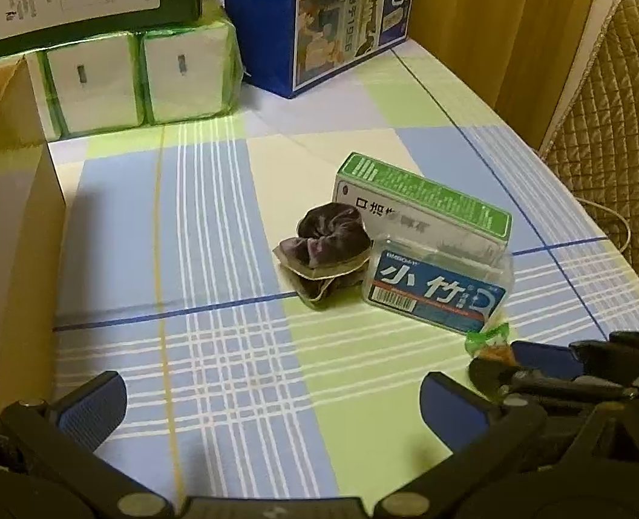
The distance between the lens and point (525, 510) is 0.055 m.
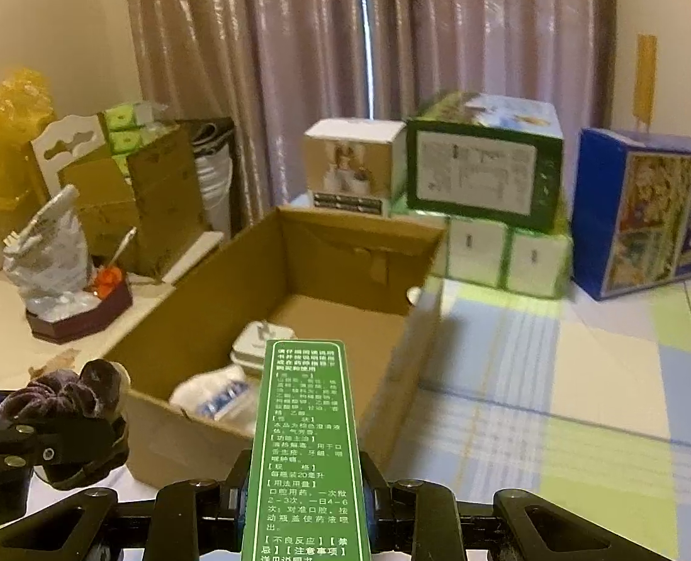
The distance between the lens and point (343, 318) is 0.591 m.
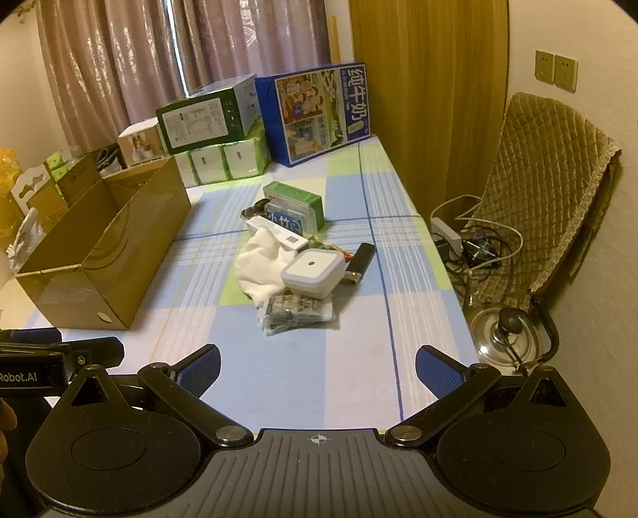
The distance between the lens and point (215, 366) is 0.110 m.
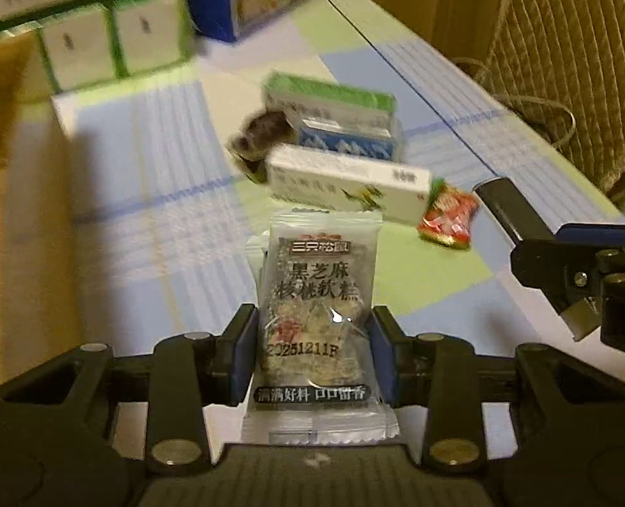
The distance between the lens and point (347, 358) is 0.142 m.
